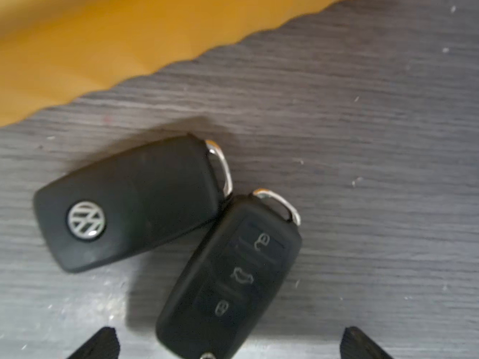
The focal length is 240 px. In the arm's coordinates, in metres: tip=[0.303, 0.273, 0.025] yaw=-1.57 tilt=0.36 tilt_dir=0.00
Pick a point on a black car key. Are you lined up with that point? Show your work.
Black car key: at (233, 275)
Going straight down, the gripper lands at: (238, 337)
Gap right in the picture ≈ -0.002 m
Gap up in the picture ≈ 0.027 m
Picture right, in the arm's axes = (cos(yaw), sin(yaw)) = (cos(-1.57), sin(-1.57)) = (0.001, -1.000)
Picture up, in the arm's axes = (-sin(yaw), cos(yaw)) = (1.000, 0.001)
Move = gap right × picture right + gap up × picture up = -0.002 × (0.001, -1.000) + 0.027 × (1.000, 0.001) = (0.027, 0.002) m
New position = tip + move = (0.303, 0.273) + (0.027, 0.002) = (0.330, 0.275) m
Length of the move = √(0.027² + 0.002²) = 0.027 m
Lined up (within 0.02 m)? 0.027 ≥ 0.02, so no
